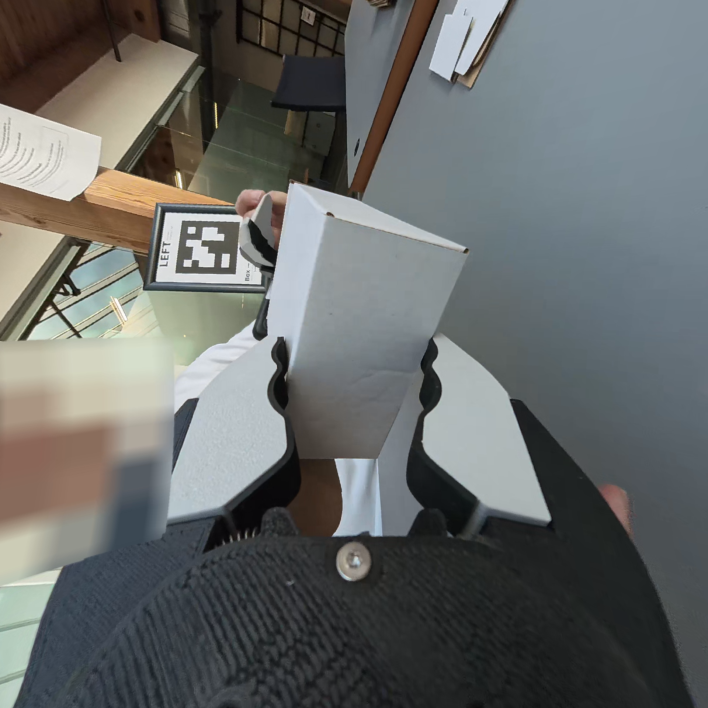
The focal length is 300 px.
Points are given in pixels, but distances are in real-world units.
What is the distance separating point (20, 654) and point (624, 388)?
447.7 cm

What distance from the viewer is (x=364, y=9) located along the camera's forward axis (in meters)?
0.87

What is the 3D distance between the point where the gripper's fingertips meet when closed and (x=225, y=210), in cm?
82.5

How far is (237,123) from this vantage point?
4.06 meters

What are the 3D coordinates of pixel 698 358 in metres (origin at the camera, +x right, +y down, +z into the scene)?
(0.135, 0.002, 0.116)

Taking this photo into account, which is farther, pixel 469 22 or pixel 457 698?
pixel 469 22

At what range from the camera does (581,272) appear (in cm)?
16.5

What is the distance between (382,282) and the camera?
10.1 centimetres

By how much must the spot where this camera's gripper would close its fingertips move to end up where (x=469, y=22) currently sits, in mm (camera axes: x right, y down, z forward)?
(119, -334, 161)

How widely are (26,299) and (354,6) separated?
2.46 metres

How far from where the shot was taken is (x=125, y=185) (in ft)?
3.08

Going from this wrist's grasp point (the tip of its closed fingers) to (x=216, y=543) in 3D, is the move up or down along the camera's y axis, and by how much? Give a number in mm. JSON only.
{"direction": "down", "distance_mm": 45}

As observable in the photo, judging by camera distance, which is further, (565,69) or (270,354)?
(565,69)

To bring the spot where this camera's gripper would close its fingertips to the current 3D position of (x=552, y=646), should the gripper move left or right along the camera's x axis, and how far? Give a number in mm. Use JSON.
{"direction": "right", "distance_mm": 27}

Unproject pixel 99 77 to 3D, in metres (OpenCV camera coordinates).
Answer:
(-2.757, -2.985, 3.212)

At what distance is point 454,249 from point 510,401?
0.05 m

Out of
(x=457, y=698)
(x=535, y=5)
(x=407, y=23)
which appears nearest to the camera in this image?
(x=457, y=698)

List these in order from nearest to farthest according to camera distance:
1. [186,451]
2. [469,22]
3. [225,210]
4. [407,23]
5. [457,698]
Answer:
1. [457,698]
2. [186,451]
3. [469,22]
4. [407,23]
5. [225,210]

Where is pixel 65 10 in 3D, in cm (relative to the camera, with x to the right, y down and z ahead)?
(-302.5, -359.2, 311.0)

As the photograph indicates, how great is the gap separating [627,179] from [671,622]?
194mm

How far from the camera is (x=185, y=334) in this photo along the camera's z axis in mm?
3485

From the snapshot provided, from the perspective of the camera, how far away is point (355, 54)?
905 mm

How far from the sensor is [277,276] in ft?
0.53

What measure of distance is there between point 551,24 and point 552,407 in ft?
0.90

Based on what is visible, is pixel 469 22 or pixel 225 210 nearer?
pixel 469 22

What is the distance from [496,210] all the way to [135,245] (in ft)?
3.86

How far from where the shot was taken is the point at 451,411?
3.35 inches
